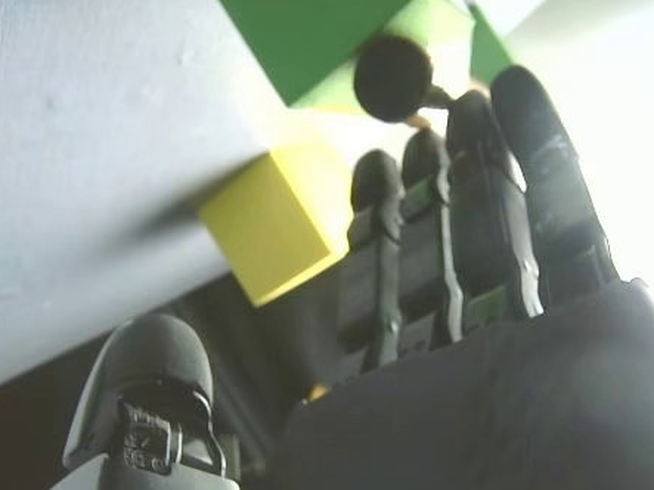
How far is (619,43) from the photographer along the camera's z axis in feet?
1.898

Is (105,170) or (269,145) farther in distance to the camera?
(269,145)

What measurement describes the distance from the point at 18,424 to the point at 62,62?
2.557 feet

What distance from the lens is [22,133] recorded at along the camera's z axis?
0.223 metres

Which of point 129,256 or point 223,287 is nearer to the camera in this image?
point 129,256

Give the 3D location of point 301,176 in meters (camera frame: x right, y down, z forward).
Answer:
(-0.022, -0.063, 0.459)

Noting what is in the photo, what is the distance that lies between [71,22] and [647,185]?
0.692m

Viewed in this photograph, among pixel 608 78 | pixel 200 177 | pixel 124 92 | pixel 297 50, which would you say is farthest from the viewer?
pixel 608 78

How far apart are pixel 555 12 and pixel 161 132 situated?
53.8 centimetres

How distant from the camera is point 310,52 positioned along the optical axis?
161 millimetres

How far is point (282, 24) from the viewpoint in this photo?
0.164 metres

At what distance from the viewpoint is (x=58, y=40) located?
0.182 m

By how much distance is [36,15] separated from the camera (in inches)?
6.57

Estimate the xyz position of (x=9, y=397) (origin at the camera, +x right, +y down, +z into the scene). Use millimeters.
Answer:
(-475, 232, 787)

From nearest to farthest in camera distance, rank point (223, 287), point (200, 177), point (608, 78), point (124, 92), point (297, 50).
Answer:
point (297, 50) → point (124, 92) → point (200, 177) → point (608, 78) → point (223, 287)

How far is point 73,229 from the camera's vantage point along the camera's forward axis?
0.361m

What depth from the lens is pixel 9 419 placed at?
2.568ft

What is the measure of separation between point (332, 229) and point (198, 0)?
0.889 ft

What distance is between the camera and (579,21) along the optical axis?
0.589 m

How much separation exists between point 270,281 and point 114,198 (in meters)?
0.162

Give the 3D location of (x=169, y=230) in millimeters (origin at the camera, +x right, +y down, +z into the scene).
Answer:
(-153, -13, 505)

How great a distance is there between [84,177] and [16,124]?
3.21 inches

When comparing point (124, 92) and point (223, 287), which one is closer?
point (124, 92)
